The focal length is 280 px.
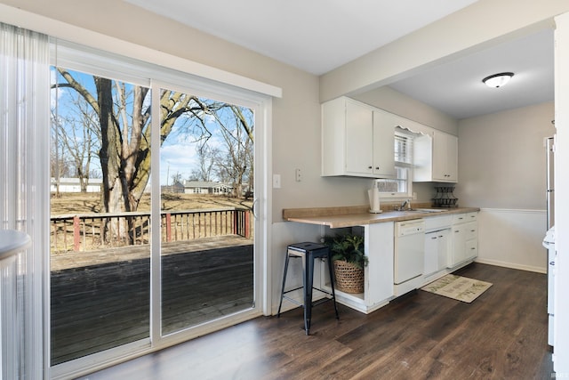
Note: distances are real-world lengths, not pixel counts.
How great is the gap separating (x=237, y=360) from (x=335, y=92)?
8.16 feet

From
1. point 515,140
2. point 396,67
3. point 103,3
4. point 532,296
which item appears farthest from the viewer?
point 515,140

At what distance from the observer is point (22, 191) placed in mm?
1453

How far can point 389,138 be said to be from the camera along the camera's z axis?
3389mm

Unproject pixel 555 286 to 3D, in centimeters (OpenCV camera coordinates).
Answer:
(153, 54, 158)

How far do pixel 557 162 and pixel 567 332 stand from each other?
0.93 metres

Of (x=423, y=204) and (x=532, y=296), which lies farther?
(x=423, y=204)

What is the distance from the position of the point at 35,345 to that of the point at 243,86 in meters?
2.10

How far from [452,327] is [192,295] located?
2.20 m

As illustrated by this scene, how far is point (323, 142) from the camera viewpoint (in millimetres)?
2998

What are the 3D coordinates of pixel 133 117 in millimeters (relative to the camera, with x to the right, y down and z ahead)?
(-1061, -507, 1965)

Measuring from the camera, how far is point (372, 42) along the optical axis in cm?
232

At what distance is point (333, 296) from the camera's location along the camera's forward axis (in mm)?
2449

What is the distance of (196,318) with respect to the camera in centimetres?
229

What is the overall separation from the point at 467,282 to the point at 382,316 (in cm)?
166

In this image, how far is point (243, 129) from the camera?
2500 mm

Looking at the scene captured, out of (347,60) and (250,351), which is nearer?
(250,351)

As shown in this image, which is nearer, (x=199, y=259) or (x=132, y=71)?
(x=132, y=71)

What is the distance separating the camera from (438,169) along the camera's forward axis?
4281 mm

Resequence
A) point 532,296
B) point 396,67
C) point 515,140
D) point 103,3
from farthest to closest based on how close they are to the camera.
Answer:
1. point 515,140
2. point 532,296
3. point 396,67
4. point 103,3

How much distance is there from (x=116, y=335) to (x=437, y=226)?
3509 mm

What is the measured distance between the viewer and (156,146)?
201 cm

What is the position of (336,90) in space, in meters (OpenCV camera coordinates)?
(0.53, -1.01, 2.82)
